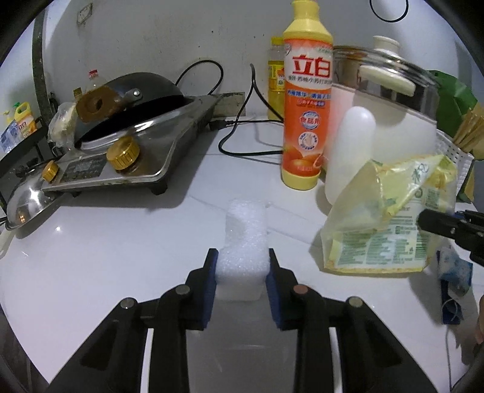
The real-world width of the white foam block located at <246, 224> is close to 27 millimeters.
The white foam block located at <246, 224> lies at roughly 122 millimeters from the camera.
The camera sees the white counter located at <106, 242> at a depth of 188 millimeters.
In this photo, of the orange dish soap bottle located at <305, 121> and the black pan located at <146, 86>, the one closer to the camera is the orange dish soap bottle.
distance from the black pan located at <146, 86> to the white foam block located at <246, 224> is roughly 356 millimeters
